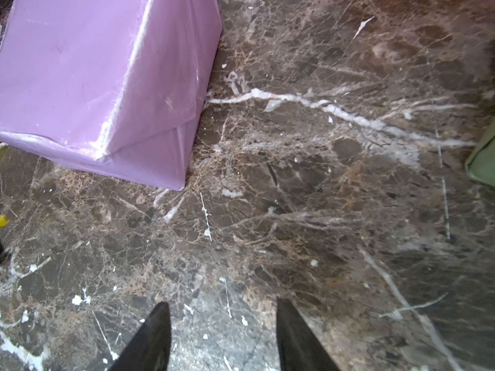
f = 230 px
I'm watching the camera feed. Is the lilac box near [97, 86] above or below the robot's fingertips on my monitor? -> above
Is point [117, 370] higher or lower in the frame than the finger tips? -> lower
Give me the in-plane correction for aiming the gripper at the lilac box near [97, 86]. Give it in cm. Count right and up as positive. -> (-6.8, 7.5)
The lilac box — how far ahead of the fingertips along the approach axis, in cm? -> 6.8
